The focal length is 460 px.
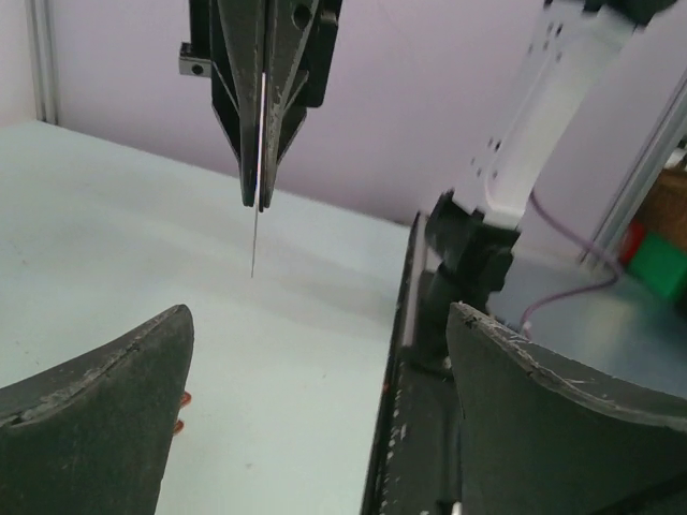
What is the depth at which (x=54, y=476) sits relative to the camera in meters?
0.07

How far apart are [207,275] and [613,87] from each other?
61.2 cm

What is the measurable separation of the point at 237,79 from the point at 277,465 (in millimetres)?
276

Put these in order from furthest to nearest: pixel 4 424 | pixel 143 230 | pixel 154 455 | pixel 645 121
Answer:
pixel 645 121 → pixel 143 230 → pixel 154 455 → pixel 4 424

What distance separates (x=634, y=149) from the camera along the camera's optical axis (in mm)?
694

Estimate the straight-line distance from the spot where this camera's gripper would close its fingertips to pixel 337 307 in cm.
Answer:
38.6

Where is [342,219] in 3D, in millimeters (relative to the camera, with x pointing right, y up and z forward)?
(-2, 61, 740)

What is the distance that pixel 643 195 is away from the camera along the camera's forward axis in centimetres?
70.5

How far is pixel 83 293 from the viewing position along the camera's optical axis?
17.65 inches

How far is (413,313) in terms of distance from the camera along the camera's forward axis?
0.55 metres

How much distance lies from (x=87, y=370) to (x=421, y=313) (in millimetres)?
474

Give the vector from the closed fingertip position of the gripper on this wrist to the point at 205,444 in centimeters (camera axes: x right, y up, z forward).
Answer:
(-9.7, -12.3, 19.3)

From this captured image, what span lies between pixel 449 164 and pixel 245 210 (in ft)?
1.16

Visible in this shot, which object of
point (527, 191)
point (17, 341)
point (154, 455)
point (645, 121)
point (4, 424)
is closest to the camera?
point (4, 424)

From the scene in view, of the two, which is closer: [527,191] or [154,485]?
[154,485]

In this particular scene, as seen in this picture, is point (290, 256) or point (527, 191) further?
point (290, 256)

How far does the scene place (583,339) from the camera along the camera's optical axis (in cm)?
59.7

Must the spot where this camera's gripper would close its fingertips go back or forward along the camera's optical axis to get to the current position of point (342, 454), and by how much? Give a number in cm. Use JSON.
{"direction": "forward", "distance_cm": 21.7}

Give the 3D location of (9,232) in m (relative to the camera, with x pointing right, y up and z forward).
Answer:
(-0.378, 0.029, 0.501)

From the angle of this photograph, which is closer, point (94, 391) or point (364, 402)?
point (94, 391)

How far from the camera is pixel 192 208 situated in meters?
0.65

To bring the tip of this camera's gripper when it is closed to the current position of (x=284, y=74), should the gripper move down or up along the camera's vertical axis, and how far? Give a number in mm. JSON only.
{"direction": "up", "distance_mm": 97}

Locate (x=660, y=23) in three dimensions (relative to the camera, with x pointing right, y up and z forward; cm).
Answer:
(41.4, 30.7, 61.7)

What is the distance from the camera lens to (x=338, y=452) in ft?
1.21

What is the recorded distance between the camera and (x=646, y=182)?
697 millimetres

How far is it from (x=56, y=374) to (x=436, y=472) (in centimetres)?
34.7

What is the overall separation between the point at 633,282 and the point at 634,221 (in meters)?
0.10
